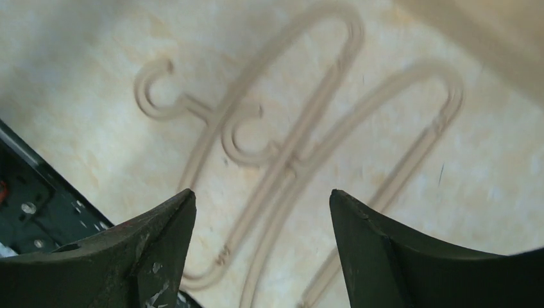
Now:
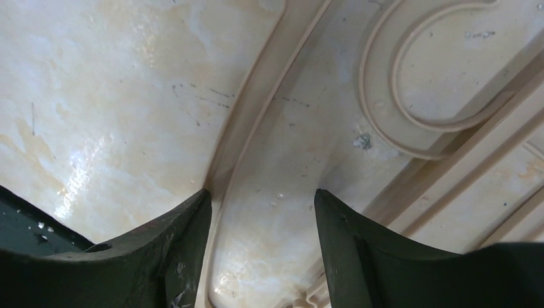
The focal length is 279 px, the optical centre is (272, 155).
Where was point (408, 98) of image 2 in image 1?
[239, 145]
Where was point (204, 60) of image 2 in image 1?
[169, 131]
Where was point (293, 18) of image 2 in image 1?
[200, 119]
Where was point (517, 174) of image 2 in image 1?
[281, 175]
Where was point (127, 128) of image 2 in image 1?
[135, 155]
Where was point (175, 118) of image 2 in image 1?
[155, 151]
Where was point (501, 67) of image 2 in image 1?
[267, 136]
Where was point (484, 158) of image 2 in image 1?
[268, 169]
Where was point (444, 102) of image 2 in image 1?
[251, 147]
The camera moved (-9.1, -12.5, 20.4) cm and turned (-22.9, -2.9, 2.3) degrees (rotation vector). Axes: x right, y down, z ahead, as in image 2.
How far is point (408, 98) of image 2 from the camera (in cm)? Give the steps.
Match in image 1: (239, 145)
Lens distortion: small
Without the rotation = (239, 145) rotated by (22.9, 2.9, -2.3) degrees = (248, 27)
Parallax in x = 248 - 408 = -160 px
Pixels from centre = 248 - 272 = -24 px
Depth = (focal length * move right - pixels from centre * move ahead) / parallax = (279 * (-9.1) - (-24) * 20.4) / (-160) = (-2538.9 - (-489.6)) / (-160) = -2049.3 / (-160) = 12.8 cm
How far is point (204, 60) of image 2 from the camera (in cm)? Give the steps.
Match in image 1: (169, 131)
Lens distortion: small
Without the rotation = (169, 131) rotated by (22.9, 2.9, -2.3) degrees = (170, 14)
Parallax in y = 14 - 60 = -46 px
Pixels from centre = 14 - 155 = -141 px
Depth = (focal length * move down - pixels from centre * move ahead) / parallax = (279 * (-12.5) - (-141) * 20.4) / (-46) = (-3487.5 - (-2876.4)) / (-46) = -611.1 / (-46) = 13.3 cm
